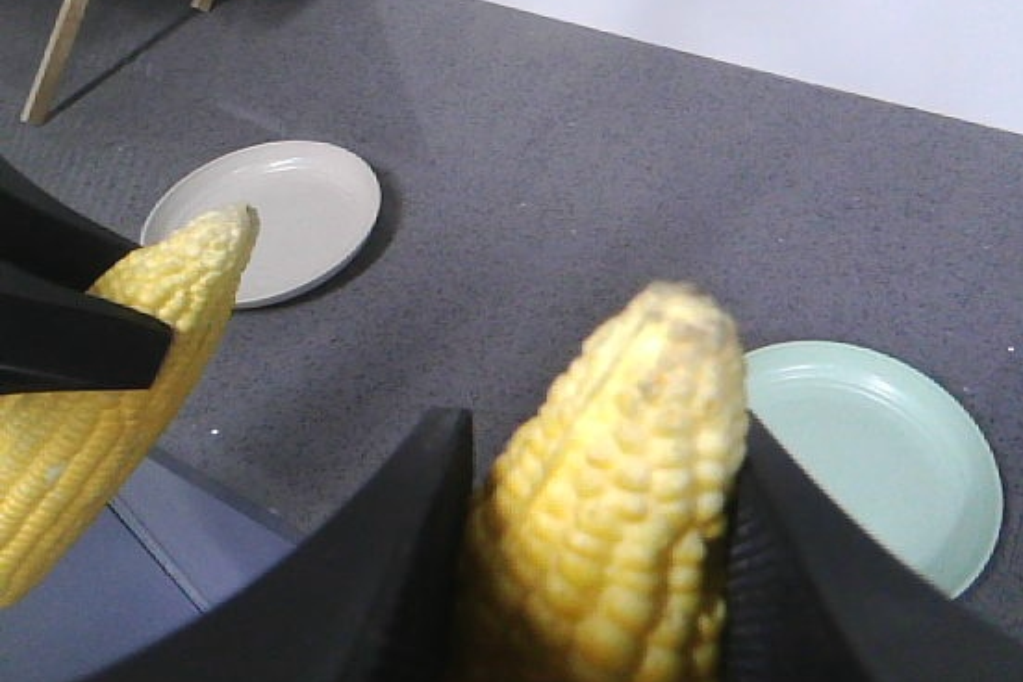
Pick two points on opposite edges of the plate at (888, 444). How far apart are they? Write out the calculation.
Physical size ≈ 17.6 cm
Opposite edges: (781, 343), (994, 544)
Apparent size = √((994 - 781)² + (544 - 343)²) = 293 px
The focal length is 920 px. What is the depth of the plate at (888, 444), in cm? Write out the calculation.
Distance from the camera = focal length · physical size / apparent size = 920 · 17.6 / 293 = 55.3 cm
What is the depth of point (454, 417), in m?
0.11
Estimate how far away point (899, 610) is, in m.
0.07
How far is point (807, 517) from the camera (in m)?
0.09
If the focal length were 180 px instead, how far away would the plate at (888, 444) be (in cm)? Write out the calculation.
Distance from the camera = focal length · physical size / apparent size = 180 · 17.6 / 293 = 10.8 cm
